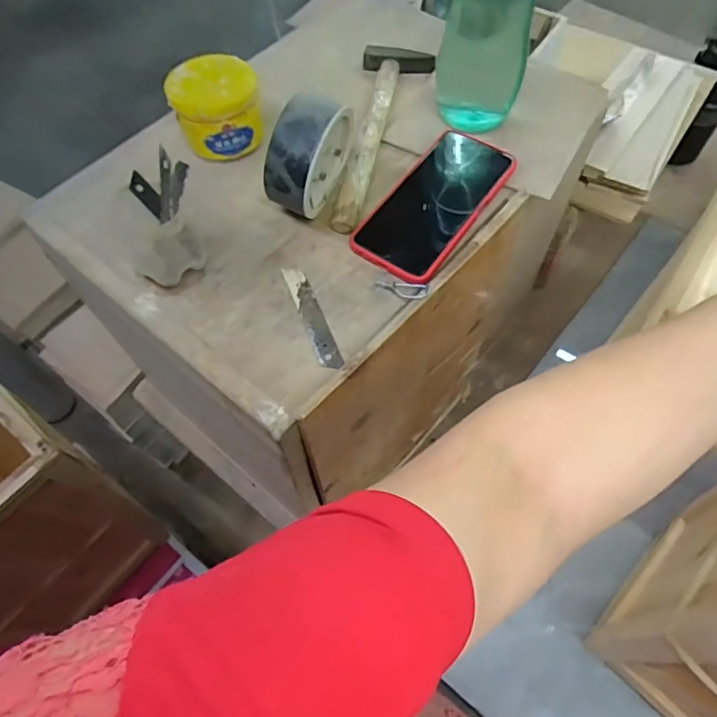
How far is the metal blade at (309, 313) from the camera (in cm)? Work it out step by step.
Opposite edges: (291, 268), (334, 369)
True size ≈ 8.9 cm
Size in the image = √((334 - 291)² + (369 - 268)²) = 110 px
Focal length ≈ 530 px
Distance = focal length × true size / size in the image = 530 × 8.9 / 110 = 42.9 cm
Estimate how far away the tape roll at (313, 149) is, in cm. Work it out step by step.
Opposite edges: (328, 99), (286, 210)
True size ≈ 9.9 cm
Size in the image = √((328 - 286)² + (210 - 99)²) = 119 px
Distance = focal length × true size / size in the image = 530 × 9.9 / 119 = 44.1 cm
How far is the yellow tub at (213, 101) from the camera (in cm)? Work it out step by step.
Opposite edges: (213, 53), (213, 161)
True size ≈ 10.1 cm
Size in the image = 161 - 53 = 108 px
Distance = focal length × true size / size in the image = 530 × 10.1 / 108 = 49.6 cm
